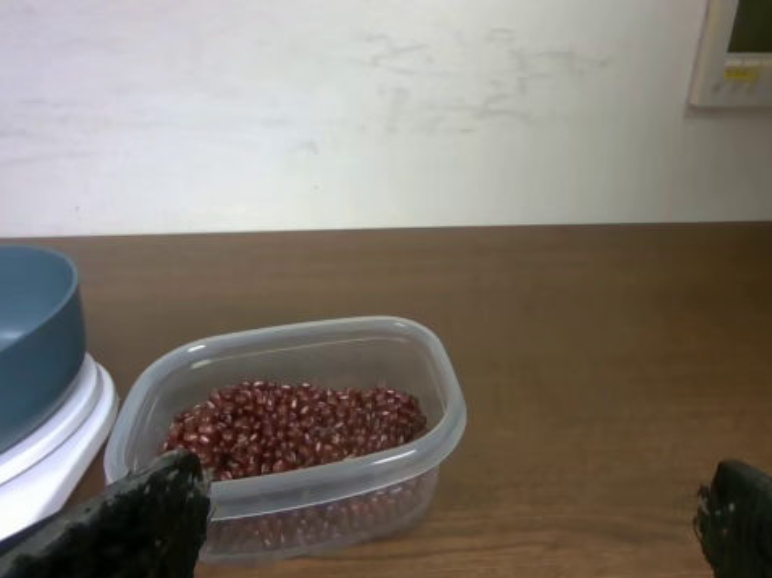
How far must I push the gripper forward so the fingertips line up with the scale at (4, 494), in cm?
Approx. 12.1 cm
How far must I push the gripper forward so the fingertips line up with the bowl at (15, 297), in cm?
Approx. 22.9 cm
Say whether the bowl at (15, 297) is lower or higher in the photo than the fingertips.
Higher
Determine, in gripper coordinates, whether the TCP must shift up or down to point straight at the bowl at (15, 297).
Down
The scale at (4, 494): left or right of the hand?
Left
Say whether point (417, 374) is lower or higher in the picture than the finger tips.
Higher
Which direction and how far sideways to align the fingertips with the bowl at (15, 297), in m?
Left 0.289 m
